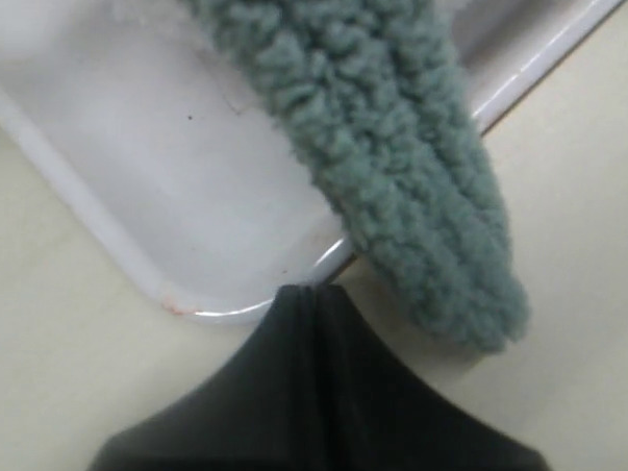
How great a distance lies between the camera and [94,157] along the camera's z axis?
16.8 cm

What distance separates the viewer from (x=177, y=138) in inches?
6.44

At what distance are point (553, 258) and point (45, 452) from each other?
0.534ft

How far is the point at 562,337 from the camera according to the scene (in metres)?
0.137

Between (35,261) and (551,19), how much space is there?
0.177 meters

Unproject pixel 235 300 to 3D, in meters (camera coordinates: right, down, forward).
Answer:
(-0.023, 0.019, 0.155)

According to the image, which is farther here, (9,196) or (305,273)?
(9,196)

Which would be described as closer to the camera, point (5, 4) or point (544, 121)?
point (544, 121)

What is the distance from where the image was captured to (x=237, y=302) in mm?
155

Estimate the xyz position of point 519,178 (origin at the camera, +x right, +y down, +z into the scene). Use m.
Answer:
(0.058, -0.016, 0.146)

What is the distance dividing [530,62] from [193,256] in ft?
0.375

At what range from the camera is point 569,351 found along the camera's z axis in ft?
0.447

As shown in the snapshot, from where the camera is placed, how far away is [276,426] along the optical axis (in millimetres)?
62

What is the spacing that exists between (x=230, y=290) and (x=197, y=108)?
0.194 ft

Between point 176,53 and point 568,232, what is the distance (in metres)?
0.132

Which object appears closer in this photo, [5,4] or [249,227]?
[249,227]

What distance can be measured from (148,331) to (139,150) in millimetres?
58

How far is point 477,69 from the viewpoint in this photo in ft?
0.479

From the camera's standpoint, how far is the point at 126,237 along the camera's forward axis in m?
0.166

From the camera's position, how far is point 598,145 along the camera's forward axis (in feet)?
0.475

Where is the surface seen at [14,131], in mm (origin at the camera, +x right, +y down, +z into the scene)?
(-103, -36, 177)
